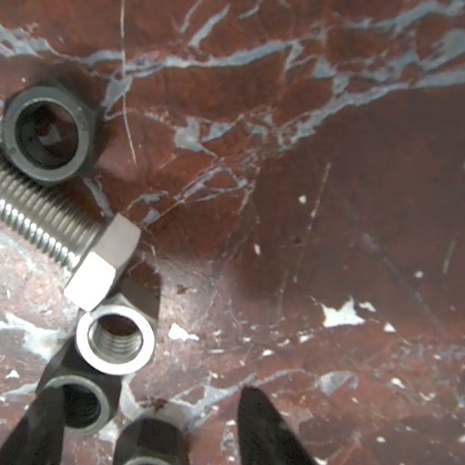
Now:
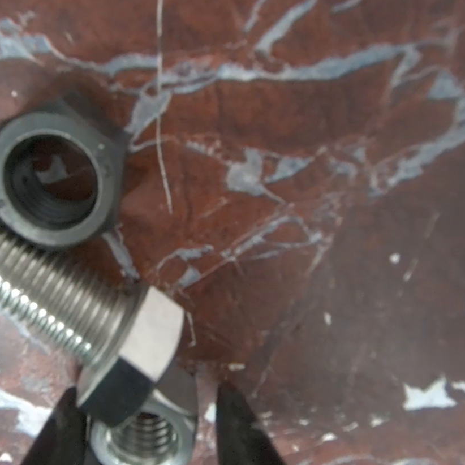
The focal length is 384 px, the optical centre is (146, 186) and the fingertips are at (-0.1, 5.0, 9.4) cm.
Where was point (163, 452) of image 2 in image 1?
[131, 354]
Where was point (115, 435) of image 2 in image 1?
[93, 333]
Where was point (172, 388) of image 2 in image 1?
[138, 300]
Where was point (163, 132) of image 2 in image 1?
[127, 105]
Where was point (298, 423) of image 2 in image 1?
[242, 340]
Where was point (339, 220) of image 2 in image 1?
[258, 170]
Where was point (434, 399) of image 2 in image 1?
[347, 317]
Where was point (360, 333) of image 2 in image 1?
[283, 261]
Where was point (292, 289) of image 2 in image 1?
[228, 225]
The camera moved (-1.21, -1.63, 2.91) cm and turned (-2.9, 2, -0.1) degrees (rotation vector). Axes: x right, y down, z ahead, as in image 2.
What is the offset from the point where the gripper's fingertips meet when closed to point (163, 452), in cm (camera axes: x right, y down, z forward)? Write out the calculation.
In image 1: (131, 354)
Lens distortion: small
Without the rotation = (131, 354) rotated by (2.9, -2, 0.1) degrees = (118, 332)
Shift in y = 332 - 452 = -120 px
Pixels from centre = 332 - 186 = 146 px
Depth = (focal length * move down - pixels from centre * move ahead) / shift = (384 * (-1.63) - 146 * 2.91) / (-120) = (-625.92 - 424.86) / (-120) = -1050.78 / (-120) = 8.8 cm
Right of the camera ≈ 0.4 cm
Down from the camera ≈ 5.7 cm
Offset = (right, down, depth) - fingertips = (0.4, 5.7, 8.8) - (-0.1, 5.0, 9.4) = (0.5, 0.7, -0.6) cm
Between the fingers? yes
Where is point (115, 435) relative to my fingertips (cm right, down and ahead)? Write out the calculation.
In image 1: (93, 333)
Lens distortion: small
Without the rotation = (93, 333) rotated by (2.9, -2, 0.1) degrees = (80, 312)
Shift in y = 312 - 435 = -123 px
Pixels from centre = 312 - 186 = 126 px
Depth = (focal length * move down - pixels from centre * move ahead) / shift = (384 * (-1.63) - 126 * 2.91) / (-123) = (-625.92 - 366.66) / (-123) = -992.58 / (-123) = 8.1 cm
Right of the camera ≈ -0.6 cm
Down from the camera ≈ 4.9 cm
Offset = (right, down, depth) - fingertips = (-0.6, 4.9, 8.1) - (-0.1, 5.0, 9.4) = (-0.5, -0.1, -1.3) cm
Between the fingers? yes
